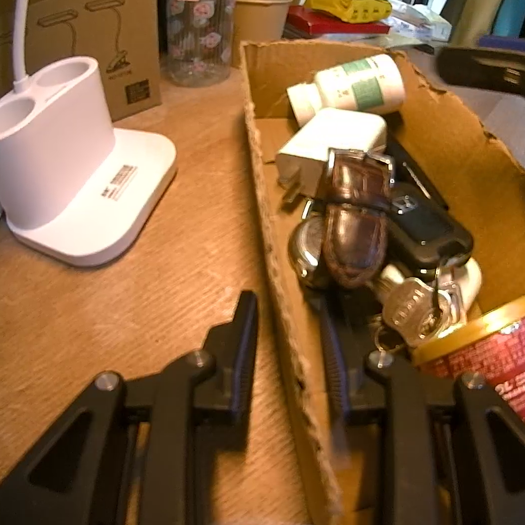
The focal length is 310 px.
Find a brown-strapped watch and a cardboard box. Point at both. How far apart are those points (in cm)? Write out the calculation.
Brown-strapped watch: at (358, 181), depth ≈ 9.8 cm
Cardboard box: at (106, 1), depth ≈ 14.3 cm
Difference in the image plane ≈ 20.5 cm
Depth difference = 14.3 - 9.8 = 4.5 cm
Distance = sqrt(difference in the image plane^2 + depth difference^2) = sqrt(20.5^2 + 4.5^2) = 21.0 cm
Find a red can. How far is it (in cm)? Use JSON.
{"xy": [505, 344], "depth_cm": 7.1}
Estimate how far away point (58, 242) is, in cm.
12.5
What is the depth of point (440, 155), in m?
0.17
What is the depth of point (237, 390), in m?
0.07
